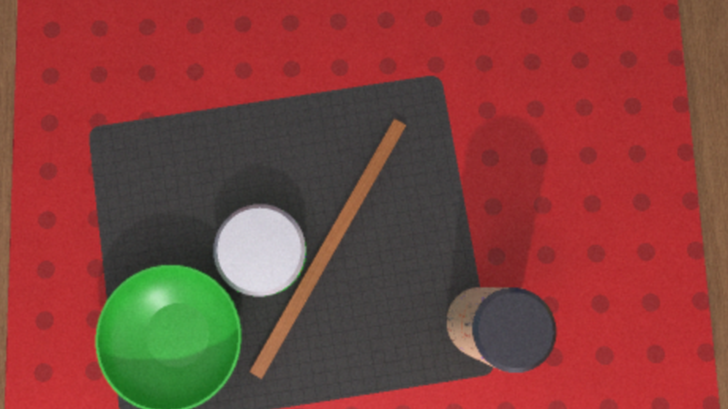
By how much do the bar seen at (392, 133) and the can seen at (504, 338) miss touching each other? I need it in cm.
12.2 cm.
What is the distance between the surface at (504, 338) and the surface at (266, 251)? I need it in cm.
22.4 cm.
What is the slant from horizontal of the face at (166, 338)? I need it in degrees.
0°.
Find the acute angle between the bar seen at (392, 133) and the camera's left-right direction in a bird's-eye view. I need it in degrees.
61°.
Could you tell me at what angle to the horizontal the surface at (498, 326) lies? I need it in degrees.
0°.
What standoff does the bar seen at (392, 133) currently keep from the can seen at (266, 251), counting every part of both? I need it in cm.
0.5 cm.
